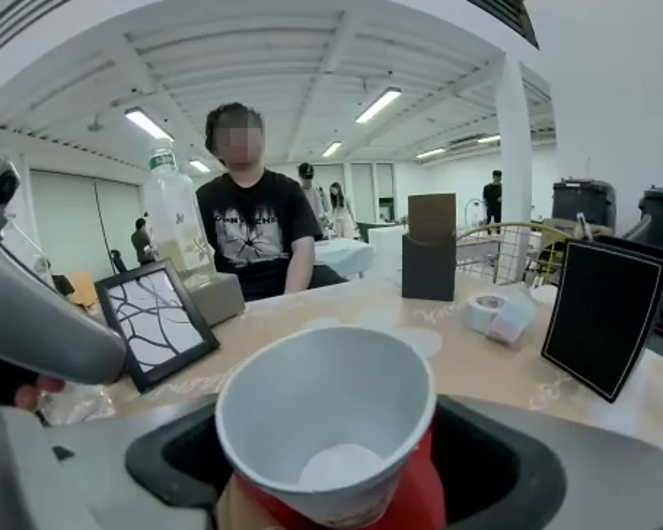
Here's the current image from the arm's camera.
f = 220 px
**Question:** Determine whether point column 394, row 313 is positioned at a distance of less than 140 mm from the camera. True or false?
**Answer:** false

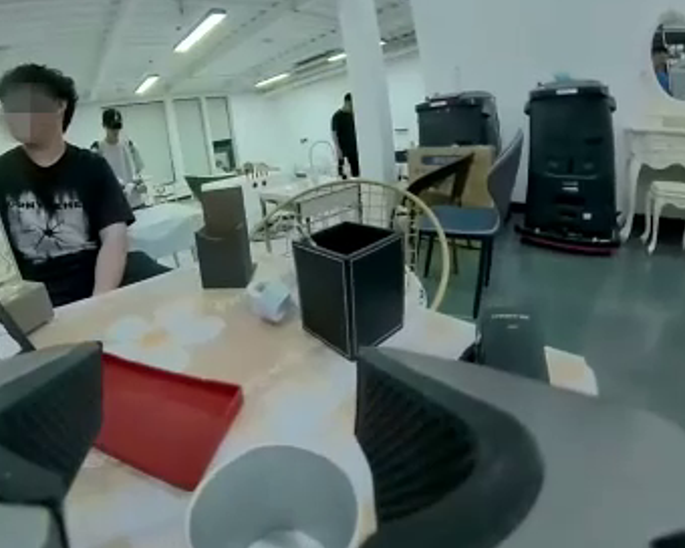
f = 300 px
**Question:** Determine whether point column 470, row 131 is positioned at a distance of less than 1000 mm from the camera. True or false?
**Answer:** false

